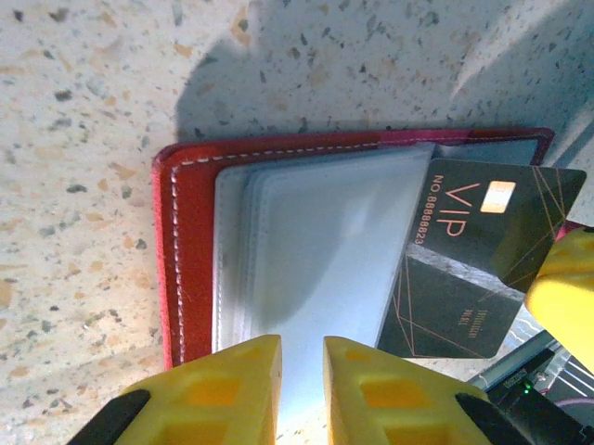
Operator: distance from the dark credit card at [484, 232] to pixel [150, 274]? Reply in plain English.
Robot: The direct distance between the dark credit card at [484, 232] and pixel [150, 274] works out to 106 millimetres.
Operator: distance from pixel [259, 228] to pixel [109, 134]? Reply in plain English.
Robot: The direct distance between pixel [259, 228] and pixel [109, 134] works out to 34 millimetres.
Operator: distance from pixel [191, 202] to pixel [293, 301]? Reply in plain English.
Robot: The direct distance between pixel [191, 202] and pixel [293, 301] works out to 40 millimetres.
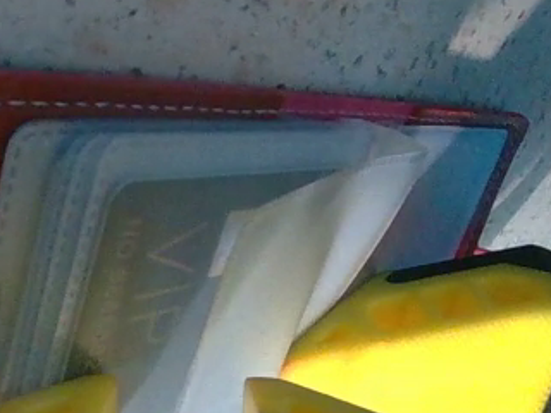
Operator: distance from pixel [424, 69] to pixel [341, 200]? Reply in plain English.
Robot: The direct distance between pixel [424, 69] and pixel [341, 200] works out to 34 millimetres.
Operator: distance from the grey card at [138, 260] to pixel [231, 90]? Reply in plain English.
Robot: The direct distance between the grey card at [138, 260] and pixel [231, 90] works out to 28 millimetres.
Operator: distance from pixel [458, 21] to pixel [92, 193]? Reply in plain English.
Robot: The direct distance between pixel [458, 21] and pixel [92, 193] works out to 91 millimetres.
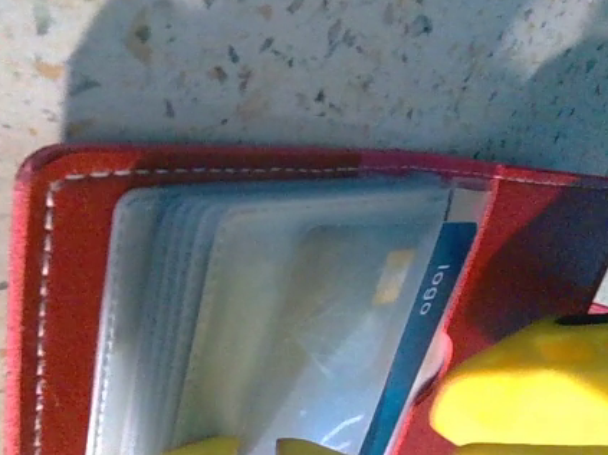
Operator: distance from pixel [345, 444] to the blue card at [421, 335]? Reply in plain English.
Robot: The direct distance between pixel [345, 444] and the blue card at [421, 335] works out to 29 millimetres.
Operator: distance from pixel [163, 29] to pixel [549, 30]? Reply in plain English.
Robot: The direct distance between pixel [163, 29] and pixel [549, 30] works out to 95 millimetres.
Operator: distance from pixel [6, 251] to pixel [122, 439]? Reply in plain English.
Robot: The direct distance between pixel [6, 251] and pixel [122, 439] works out to 35 millimetres.
